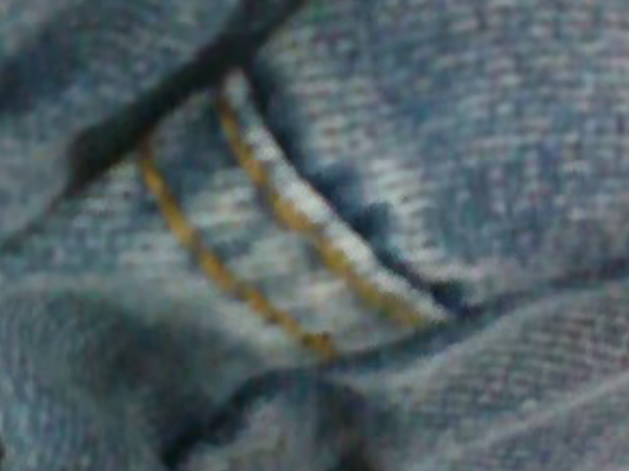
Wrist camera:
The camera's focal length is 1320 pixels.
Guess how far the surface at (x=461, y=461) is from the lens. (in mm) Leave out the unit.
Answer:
119
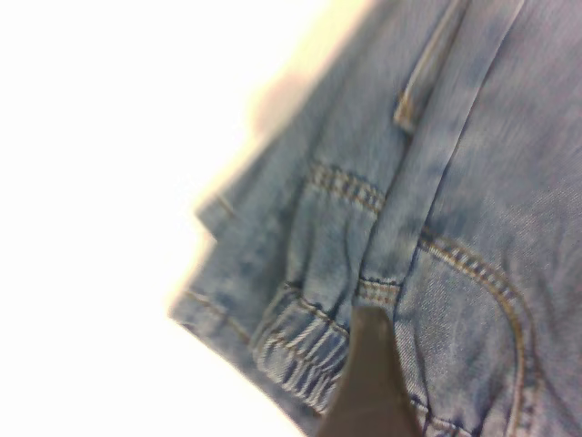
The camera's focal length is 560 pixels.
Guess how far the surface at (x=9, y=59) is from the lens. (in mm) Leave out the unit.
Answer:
299
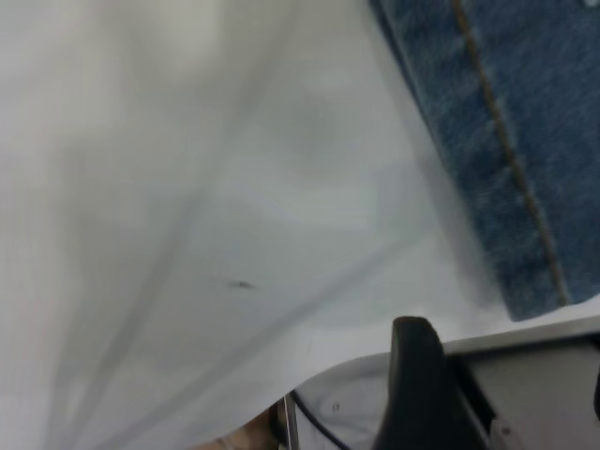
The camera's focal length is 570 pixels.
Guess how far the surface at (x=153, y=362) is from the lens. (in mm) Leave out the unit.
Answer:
197
